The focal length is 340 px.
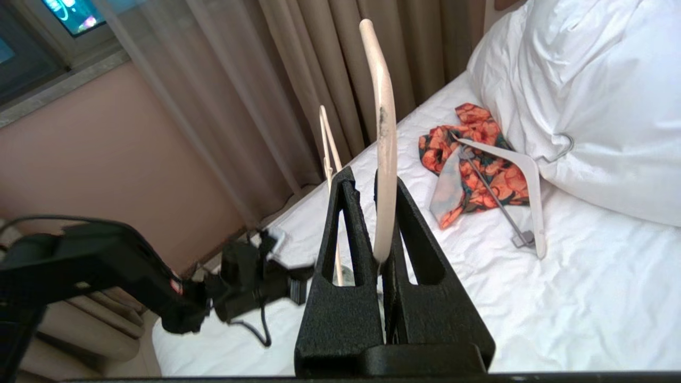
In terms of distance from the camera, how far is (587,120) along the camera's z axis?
797 millimetres

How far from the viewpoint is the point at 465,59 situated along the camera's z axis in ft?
6.83

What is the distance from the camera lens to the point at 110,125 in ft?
4.57

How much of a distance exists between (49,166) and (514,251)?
5.411 feet

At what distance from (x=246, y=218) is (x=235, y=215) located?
0.06m

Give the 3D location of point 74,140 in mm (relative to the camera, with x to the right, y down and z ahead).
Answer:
(-1054, -207, 1330)

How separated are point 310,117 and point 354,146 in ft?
1.04

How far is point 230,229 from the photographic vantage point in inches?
77.20

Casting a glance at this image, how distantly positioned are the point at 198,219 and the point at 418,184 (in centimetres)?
125.8

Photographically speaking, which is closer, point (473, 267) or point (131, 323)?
point (473, 267)

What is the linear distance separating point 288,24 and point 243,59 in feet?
0.93

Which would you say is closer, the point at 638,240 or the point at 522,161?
the point at 638,240

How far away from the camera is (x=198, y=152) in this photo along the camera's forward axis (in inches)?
65.00

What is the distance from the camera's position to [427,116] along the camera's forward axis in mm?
1278

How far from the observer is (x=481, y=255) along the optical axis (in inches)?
33.54

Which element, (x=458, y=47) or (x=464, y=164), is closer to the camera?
(x=464, y=164)

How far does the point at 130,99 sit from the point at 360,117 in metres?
1.14

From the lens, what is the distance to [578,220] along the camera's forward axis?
83.7 centimetres

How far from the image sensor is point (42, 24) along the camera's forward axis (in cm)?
121.1

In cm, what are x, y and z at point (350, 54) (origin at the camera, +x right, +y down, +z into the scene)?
(4.3, -71.5, 175.6)

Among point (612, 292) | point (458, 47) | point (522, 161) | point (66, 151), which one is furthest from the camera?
point (458, 47)

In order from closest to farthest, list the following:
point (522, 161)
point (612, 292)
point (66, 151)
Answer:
point (612, 292)
point (522, 161)
point (66, 151)

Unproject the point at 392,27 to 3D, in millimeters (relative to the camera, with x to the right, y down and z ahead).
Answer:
(276, -909, 1860)
